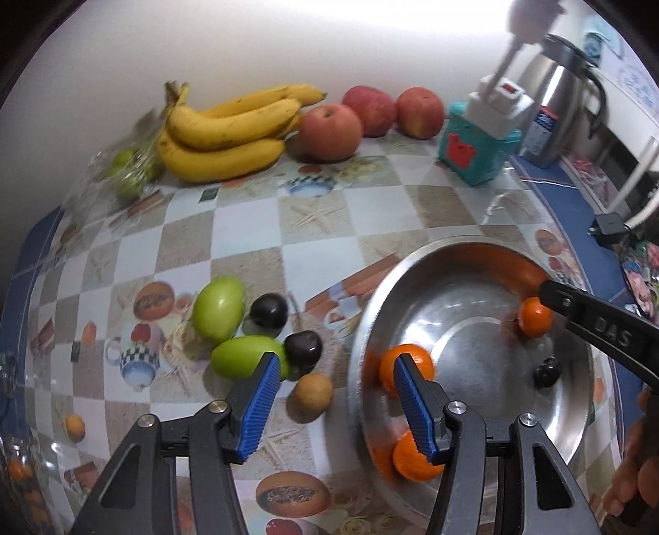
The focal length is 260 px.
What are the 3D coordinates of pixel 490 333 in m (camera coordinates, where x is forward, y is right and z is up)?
(0.182, 0.138, -0.054)

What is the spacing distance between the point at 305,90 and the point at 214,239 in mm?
216

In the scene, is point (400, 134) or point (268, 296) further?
point (400, 134)

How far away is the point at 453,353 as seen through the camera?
0.575 ft

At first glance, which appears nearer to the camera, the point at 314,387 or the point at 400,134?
the point at 314,387

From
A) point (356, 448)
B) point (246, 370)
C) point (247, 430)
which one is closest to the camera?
point (247, 430)

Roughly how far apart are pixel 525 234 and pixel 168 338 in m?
0.389

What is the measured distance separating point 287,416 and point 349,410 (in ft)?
0.173

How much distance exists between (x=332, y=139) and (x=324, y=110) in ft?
0.141

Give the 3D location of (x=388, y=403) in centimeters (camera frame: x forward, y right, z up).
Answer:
(15.5, 4.1, -9.3)

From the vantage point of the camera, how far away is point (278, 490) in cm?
12.5

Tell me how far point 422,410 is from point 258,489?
146 millimetres

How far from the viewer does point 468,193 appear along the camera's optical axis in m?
0.265

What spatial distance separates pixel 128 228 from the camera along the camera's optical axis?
243 millimetres

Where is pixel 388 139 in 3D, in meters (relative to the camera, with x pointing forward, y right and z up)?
(0.320, 0.082, 0.182)

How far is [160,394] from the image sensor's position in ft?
0.515

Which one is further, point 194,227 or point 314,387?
point 194,227

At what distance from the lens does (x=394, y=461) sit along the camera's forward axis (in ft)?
0.401

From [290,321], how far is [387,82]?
0.380 metres

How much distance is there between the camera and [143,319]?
0.620 ft

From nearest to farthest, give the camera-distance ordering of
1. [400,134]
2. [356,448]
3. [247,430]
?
1. [247,430]
2. [356,448]
3. [400,134]

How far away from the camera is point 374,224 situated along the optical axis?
0.235 metres

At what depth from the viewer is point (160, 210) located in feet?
0.830
